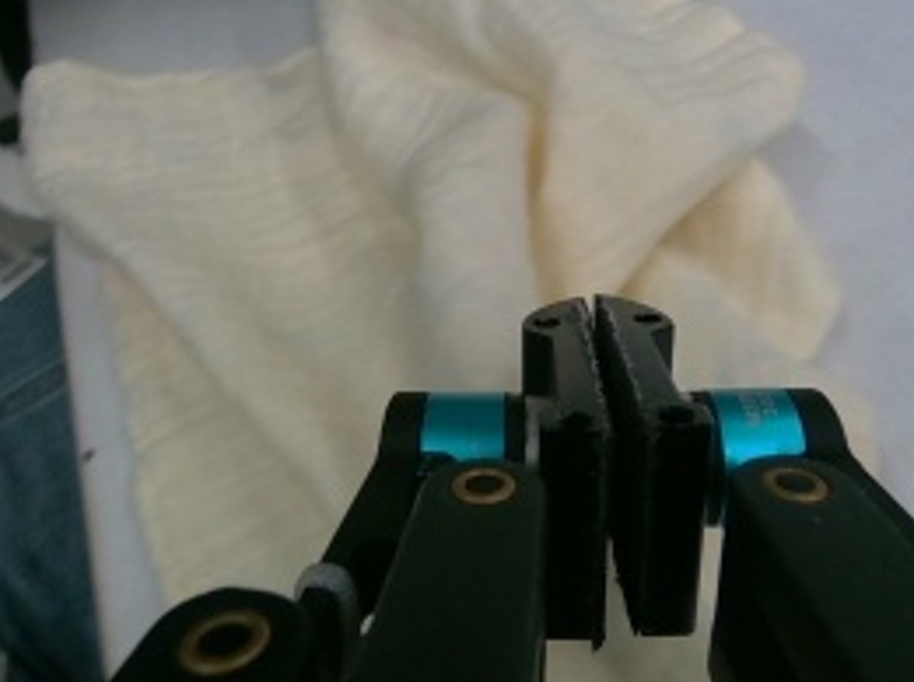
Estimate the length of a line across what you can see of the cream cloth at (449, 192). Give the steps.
Real span: about 19.1 cm
Edges: (112, 330), (790, 54)
Apparent span = sqrt((790 - 112)^2 + (330 - 54)^2) = 732 px
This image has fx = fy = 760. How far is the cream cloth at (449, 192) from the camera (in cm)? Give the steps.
Distance from the camera = focal length * real span / apparent span = 760 * 19.1 / 732 = 19.8 cm
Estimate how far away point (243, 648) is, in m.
0.055
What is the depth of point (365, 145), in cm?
20.5
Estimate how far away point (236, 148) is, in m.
0.236
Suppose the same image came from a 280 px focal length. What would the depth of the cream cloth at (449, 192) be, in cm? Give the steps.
Distance from the camera = focal length * real span / apparent span = 280 * 19.1 / 732 = 7.3 cm
